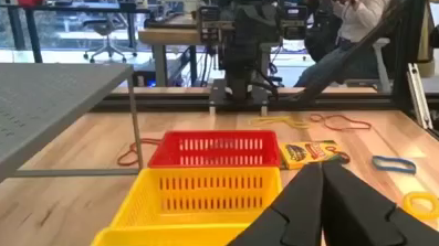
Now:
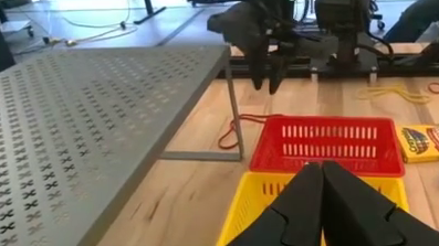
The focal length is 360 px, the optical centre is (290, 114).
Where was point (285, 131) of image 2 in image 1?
[183, 145]
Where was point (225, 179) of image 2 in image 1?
[122, 188]
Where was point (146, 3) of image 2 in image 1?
[35, 58]
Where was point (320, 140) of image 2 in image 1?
[213, 152]
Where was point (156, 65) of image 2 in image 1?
[61, 74]
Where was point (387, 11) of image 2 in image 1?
[286, 74]
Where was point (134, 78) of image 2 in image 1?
[39, 82]
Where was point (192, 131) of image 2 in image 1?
[91, 153]
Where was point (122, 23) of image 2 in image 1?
hidden
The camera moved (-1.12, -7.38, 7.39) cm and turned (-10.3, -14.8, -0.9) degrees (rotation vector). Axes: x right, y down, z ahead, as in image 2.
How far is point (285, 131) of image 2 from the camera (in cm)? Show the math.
Match in image 1: (183, 145)
Lens distortion: small
Without the rotation = (183, 145) rotated by (10.3, 14.8, 0.9) degrees = (279, 79)
Disparity in y = 79 - 131 = -52 px
Pixels from centre = 79 - 114 = -35 px
Depth = (focal length * move down - pixels from centre * move ahead) / disparity = (360 * (-7.38) - (-35) * 7.39) / (-52) = (-2656.8 - (-258.65)) / (-52) = -2398.15 / (-52) = 46.1 cm
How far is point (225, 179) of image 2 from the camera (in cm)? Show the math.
Match in image 1: (122, 188)
Lens distortion: small
Without the rotation = (122, 188) rotated by (10.3, 14.8, 0.9) degrees = (227, 117)
Disparity in y = 117 - 179 = -62 px
Pixels from centre = 117 - 114 = 3 px
Depth = (focal length * move down - pixels from centre * move ahead) / disparity = (360 * (-7.38) - 3 * 7.39) / (-62) = (-2656.8 - 22.17) / (-62) = -2678.97 / (-62) = 43.2 cm
